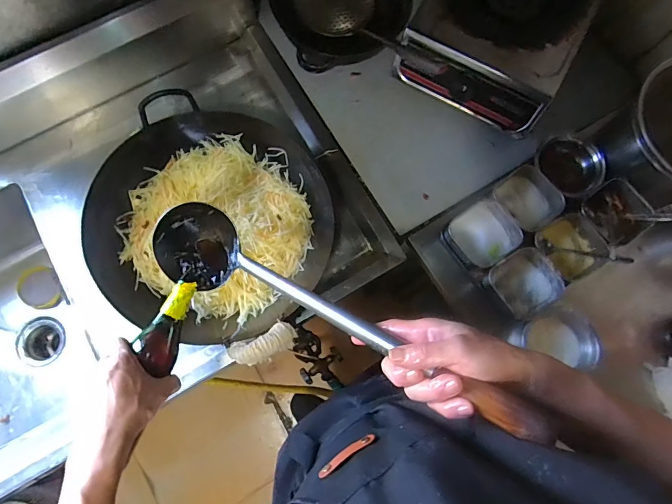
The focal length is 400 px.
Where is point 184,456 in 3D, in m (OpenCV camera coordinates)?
(-0.588, 0.793, 1.548)

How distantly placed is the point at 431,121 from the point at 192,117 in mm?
453

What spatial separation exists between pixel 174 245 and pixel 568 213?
26.88 inches

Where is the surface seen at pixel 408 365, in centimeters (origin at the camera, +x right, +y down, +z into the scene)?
(6.7, 10.5, 36.9)

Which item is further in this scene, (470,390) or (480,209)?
(480,209)

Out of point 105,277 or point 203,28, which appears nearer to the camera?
point 105,277

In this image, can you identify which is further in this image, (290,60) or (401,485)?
(290,60)

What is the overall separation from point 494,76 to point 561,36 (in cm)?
15.9

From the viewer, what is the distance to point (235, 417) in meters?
1.600

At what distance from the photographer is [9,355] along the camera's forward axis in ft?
3.326

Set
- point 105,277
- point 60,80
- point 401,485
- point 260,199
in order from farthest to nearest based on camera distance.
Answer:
point 60,80
point 260,199
point 105,277
point 401,485

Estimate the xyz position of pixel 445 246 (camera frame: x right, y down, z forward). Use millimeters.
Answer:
(206, -11, 750)

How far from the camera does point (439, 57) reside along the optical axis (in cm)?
75.7

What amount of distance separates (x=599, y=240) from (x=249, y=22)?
816 mm

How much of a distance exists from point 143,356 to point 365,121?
58.9cm

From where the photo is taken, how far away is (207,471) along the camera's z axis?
1570 mm

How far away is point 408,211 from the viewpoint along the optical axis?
2.558 ft

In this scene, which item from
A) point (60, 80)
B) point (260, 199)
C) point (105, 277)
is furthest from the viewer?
point (60, 80)

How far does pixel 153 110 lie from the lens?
0.828m

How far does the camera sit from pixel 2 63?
0.730 m

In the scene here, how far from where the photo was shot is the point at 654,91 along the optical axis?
81.2 centimetres

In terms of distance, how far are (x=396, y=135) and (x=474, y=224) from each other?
0.798ft

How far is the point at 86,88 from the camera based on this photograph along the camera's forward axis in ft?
2.667
